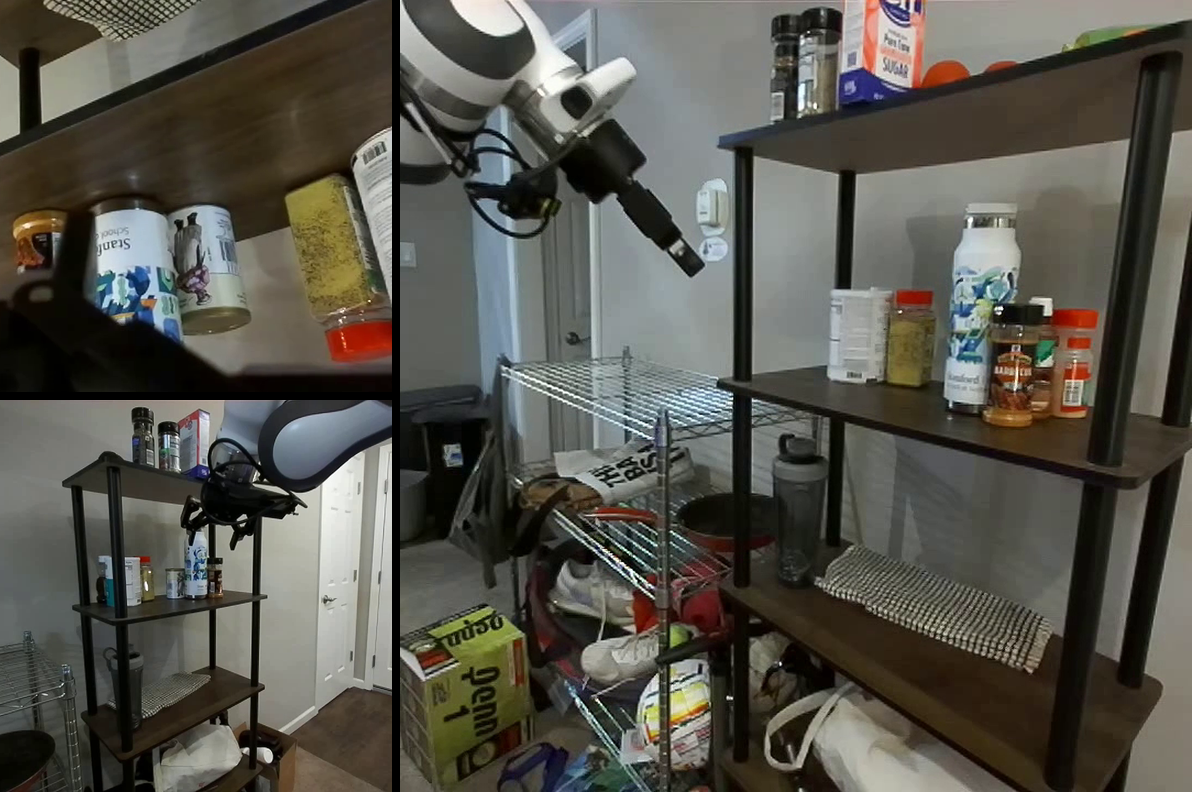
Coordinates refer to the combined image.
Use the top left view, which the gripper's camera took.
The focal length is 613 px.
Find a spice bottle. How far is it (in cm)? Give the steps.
Pixel: (334, 243)
Edges: (313, 181), (365, 360)
Size in pixels = √((365 - 313)² + (360 - 181)²) = 186 px
Real size ≈ 14.9 cm
Distance from the camera = focal length × real size / size in pixels = 613 × 14.9 / 186 = 49.1 cm
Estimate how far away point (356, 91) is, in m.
0.411
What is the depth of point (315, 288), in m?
0.497
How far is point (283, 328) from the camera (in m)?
0.709
